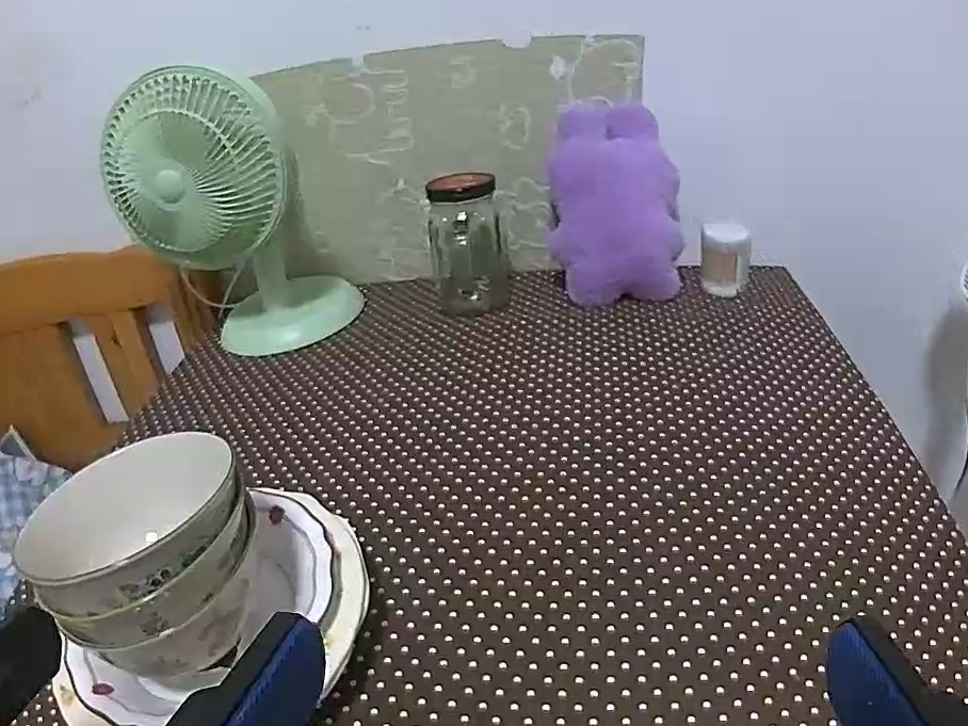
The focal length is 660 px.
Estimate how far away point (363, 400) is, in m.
0.54
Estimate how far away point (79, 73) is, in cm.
57.2
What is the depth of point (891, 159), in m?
0.70
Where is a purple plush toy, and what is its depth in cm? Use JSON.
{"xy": [616, 239], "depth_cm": 64.0}
